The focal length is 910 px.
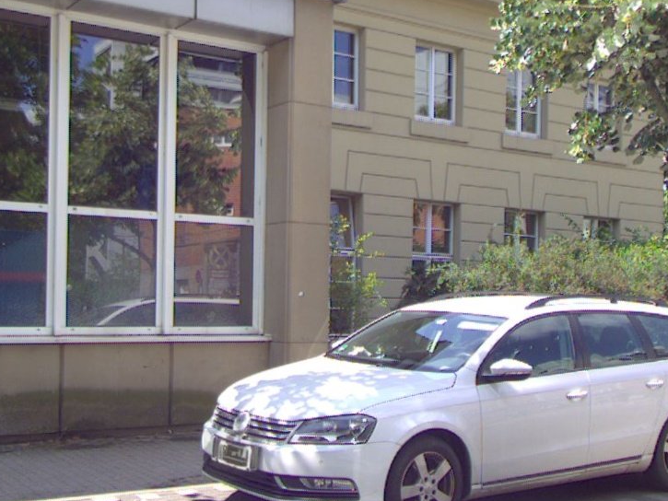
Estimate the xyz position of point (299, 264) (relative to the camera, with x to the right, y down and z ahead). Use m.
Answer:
(-0.38, 0.15, 9.77)

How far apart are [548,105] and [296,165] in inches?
505

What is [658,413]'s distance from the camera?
7.20 metres

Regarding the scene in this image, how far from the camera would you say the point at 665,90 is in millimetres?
10788

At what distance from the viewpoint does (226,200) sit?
35.2 ft

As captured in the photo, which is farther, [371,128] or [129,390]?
[371,128]

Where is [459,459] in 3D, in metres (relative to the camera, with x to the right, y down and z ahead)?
(0.80, 1.31, 5.95)

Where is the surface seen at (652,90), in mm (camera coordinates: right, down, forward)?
(3507, -1694, 10565)

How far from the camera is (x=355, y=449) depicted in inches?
215

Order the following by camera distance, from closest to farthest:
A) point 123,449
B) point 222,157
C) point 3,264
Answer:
point 123,449
point 3,264
point 222,157

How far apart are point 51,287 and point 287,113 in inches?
120

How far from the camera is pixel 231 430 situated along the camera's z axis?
5.89 meters

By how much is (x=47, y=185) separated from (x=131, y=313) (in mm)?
2080

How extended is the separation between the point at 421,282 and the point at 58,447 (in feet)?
26.1

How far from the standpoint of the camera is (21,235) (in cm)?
985

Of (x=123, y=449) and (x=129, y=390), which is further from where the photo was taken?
(x=129, y=390)

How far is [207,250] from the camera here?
11.4 metres

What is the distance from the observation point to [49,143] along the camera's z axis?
8.67 m

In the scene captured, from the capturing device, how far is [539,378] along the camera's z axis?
21.2ft

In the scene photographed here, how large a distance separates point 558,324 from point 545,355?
42 centimetres

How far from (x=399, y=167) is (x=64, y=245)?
1080cm

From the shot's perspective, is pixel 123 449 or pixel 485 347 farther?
pixel 123 449

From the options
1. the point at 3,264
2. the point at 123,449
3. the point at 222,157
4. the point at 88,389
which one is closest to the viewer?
the point at 123,449
